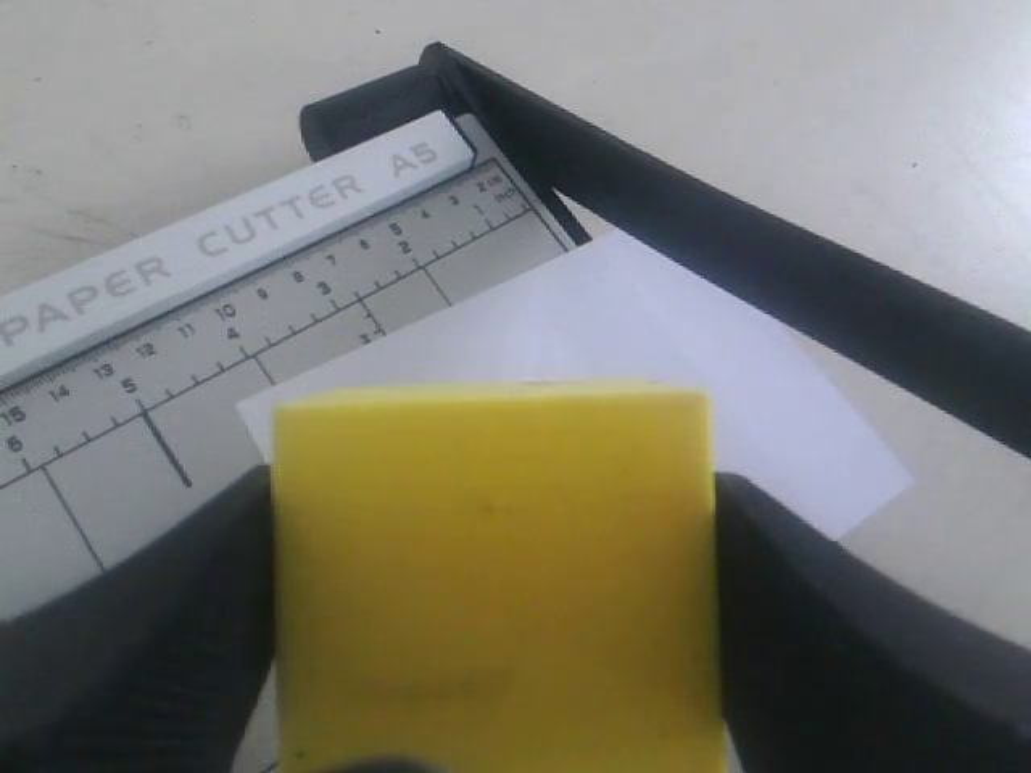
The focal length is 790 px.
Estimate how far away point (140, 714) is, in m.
0.06
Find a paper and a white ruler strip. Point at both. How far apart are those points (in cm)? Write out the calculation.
Paper: pixel (609, 310), depth ≈ 22.5 cm
White ruler strip: pixel (81, 306), depth ≈ 18.5 cm
Offset in the image plane ≈ 12.7 cm
Depth offset = 22.5 − 18.5 = 4.0 cm
Straight-line distance = √(offset in the image plane² + depth offset²) = √(12.7² + 4.0²) = 13.3 cm
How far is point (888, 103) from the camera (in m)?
0.34
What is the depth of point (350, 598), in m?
0.10
